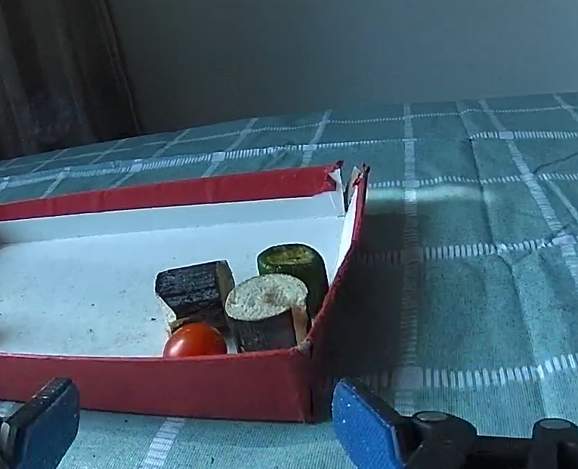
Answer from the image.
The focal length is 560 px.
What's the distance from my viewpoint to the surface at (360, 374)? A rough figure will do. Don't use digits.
Twenty-three centimetres.
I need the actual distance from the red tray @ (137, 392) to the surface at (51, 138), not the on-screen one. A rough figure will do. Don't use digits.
One hundred seventeen centimetres.
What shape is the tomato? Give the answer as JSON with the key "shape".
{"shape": "round"}
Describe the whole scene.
A green-blue cloth with pale checked lines covers a surface in front of a plain grey wall, with something dark at the upper left. On the cloth is an open red box, white inside, with a few vegetable pieces and a red tomato gathered near its right end. Two blue gripper fingers reach in from the bottom of the view.
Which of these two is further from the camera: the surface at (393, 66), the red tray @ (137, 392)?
The surface at (393, 66).
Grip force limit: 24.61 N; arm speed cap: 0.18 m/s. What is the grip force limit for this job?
24.61 N
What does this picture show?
A shallow red box with a white inside sits on a checked cloth, holding a small tomato and some chunks of dark-skinned and green vegetables, with blue gripper fingers at the bottom edge.
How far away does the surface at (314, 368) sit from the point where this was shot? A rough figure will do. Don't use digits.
Twenty-one centimetres.
